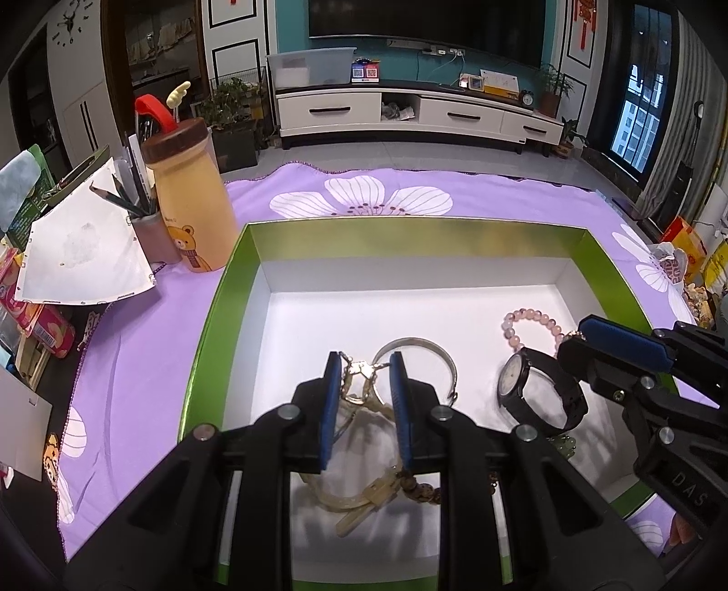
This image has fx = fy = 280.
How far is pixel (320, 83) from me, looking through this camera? 1.274 m
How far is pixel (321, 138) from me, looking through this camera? 1.535 m
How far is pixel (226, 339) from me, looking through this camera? 0.139 m
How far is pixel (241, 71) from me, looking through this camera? 1.283 m
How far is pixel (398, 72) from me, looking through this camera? 1.469 m
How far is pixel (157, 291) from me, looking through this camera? 0.225 m
